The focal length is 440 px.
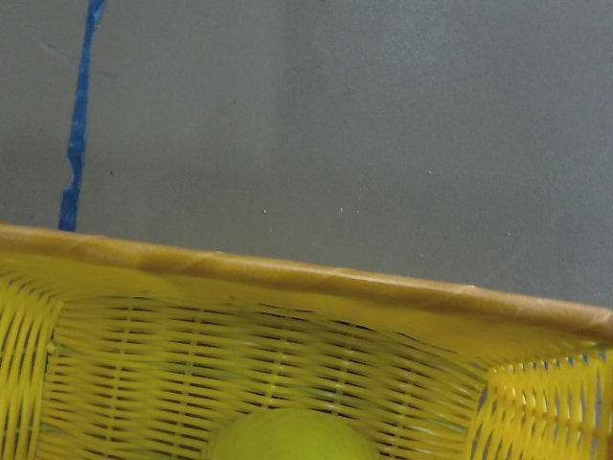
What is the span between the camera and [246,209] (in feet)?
0.741

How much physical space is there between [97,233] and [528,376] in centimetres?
21.8

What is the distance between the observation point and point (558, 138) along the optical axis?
0.209 m

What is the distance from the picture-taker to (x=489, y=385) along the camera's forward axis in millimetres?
202

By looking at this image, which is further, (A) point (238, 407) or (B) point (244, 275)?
(A) point (238, 407)

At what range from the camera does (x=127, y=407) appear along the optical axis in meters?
0.224

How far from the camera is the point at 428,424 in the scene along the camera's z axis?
209 mm

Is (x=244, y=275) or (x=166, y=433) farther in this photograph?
(x=166, y=433)

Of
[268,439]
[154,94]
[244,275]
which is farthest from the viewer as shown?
[154,94]

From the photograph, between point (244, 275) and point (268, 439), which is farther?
point (268, 439)

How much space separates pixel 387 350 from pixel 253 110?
13.5cm

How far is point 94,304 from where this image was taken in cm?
22.4

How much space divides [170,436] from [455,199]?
184 mm

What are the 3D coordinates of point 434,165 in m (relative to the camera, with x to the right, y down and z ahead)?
(0.062, -0.031, 0.215)

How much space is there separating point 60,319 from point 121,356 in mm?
38

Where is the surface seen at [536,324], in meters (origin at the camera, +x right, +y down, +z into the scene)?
(0.078, 0.033, 0.150)

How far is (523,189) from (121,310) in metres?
0.206

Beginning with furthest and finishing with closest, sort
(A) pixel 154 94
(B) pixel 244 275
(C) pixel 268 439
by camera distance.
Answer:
(A) pixel 154 94, (C) pixel 268 439, (B) pixel 244 275

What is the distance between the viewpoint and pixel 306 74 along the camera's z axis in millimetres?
221

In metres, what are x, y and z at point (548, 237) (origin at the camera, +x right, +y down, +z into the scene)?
(0.114, 0.004, 0.210)

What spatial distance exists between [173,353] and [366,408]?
9.8 cm

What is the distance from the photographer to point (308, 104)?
22.2cm

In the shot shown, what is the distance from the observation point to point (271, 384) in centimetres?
21.5
